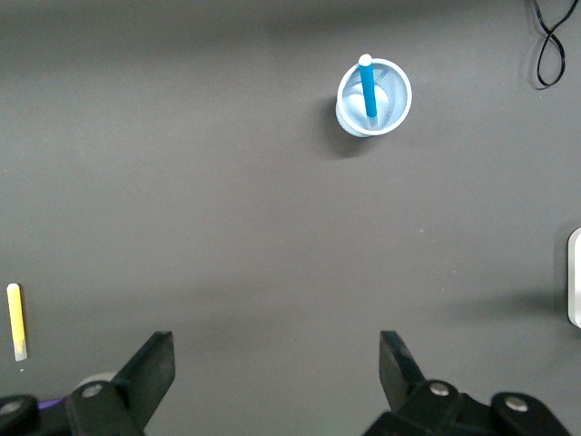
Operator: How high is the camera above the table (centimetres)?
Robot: It's 54.4cm up.
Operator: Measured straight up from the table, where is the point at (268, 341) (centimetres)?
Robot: It's 0.0cm up.
